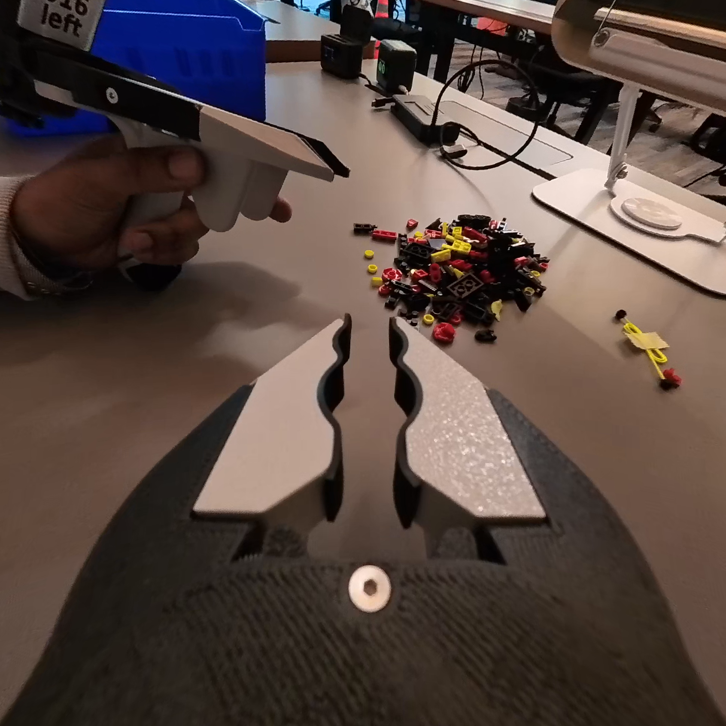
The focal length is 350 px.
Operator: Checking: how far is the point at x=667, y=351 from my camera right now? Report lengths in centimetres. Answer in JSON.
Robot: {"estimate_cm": 25.5}
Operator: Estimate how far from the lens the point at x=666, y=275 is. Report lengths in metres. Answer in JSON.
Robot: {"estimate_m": 0.318}
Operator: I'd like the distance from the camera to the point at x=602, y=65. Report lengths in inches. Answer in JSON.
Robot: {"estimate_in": 11.3}
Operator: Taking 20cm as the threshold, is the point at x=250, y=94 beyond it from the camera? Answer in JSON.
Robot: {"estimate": true}
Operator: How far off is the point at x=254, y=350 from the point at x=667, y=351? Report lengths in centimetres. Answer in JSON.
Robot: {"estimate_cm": 30.1}
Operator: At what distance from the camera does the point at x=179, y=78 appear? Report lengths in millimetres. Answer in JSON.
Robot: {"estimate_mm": 377}
